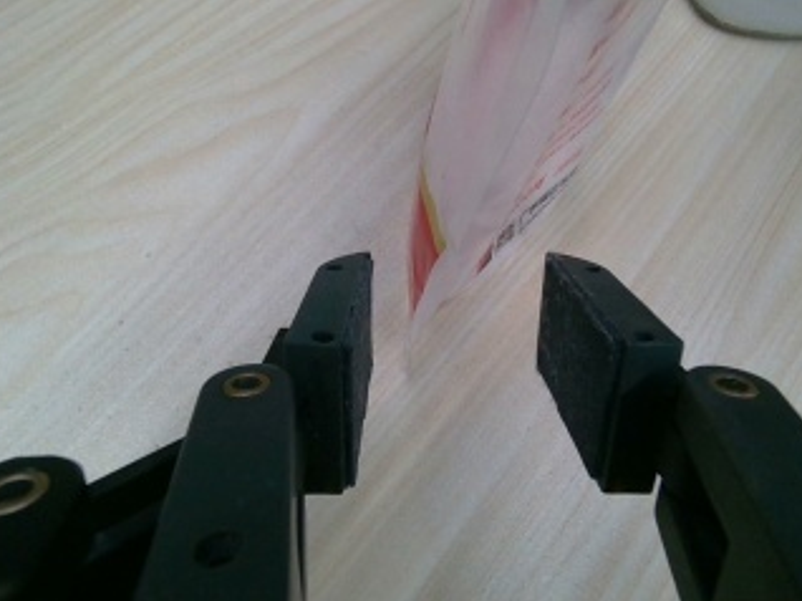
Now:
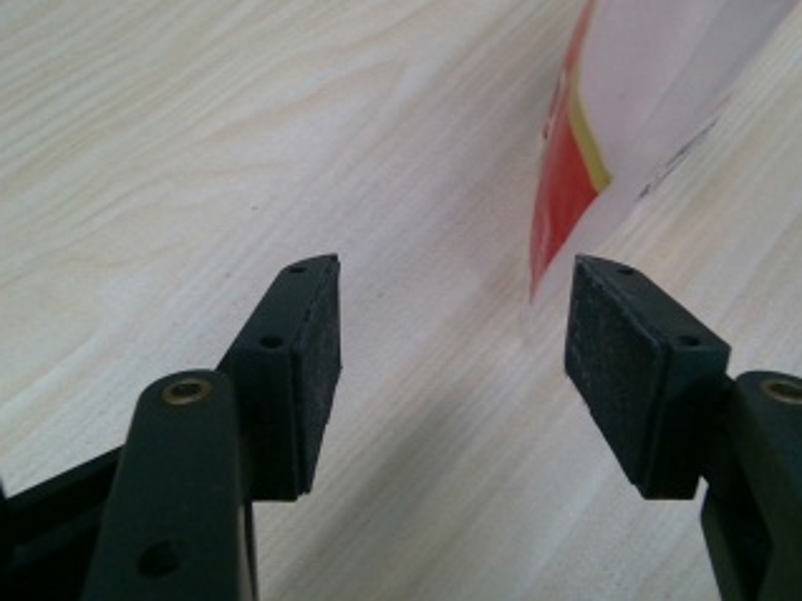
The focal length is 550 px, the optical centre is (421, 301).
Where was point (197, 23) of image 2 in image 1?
[93, 70]
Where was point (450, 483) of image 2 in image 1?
[335, 513]
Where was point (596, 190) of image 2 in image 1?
[437, 252]
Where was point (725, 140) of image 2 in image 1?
[594, 180]
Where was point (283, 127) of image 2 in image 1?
[178, 174]
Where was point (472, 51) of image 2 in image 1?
[365, 98]
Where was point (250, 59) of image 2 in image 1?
[146, 106]
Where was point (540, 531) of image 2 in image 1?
[419, 553]
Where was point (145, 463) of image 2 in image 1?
on the gripper
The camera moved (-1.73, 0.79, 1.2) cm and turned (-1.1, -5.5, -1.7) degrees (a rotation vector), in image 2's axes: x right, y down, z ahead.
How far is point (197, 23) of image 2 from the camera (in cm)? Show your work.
Same point in image 1: (93, 70)
Lens distortion: small
With the camera's turn undone = (93, 70) rotated by (1.1, 5.5, 1.7) degrees = (165, 61)
Parallax in y = 61 - 23 = 38 px
Pixels from centre = 61 - 301 = -240 px
Depth = (focal length · move down - pixels from centre · move ahead) / parallax = (550 · 0.79 - (-240) · 1.2) / 38 = (434.5 - (-288)) / 38 = 722.5 / 38 = 19.0 cm
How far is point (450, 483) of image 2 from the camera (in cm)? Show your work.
Same point in image 1: (335, 513)
Lens distortion: small
With the camera's turn undone = (335, 513) rotated by (1.1, 5.5, 1.7) degrees = (383, 497)
Parallax in x = 383 - 450 = -67 px
Pixels from centre = 383 - 421 = -38 px
Depth = (focal length · move right - pixels from centre · move ahead) / parallax = (550 · (-1.73) - (-38) · 1.2) / (-67) = (-951.5 - (-45.6)) / (-67) = -905.9 / (-67) = 13.5 cm
